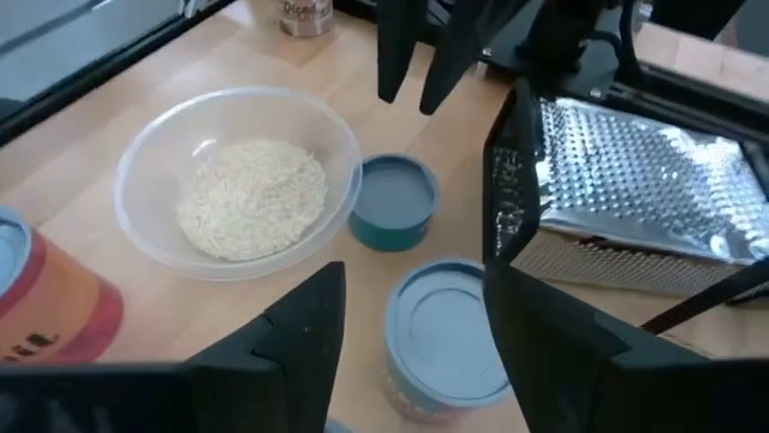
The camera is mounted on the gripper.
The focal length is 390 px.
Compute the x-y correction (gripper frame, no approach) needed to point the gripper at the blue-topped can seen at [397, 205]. left by 0.002 meters, then down by 0.032 meters
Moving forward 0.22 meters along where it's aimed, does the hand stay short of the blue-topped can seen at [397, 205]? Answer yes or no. no
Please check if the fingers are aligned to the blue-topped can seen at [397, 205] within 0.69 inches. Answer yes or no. no
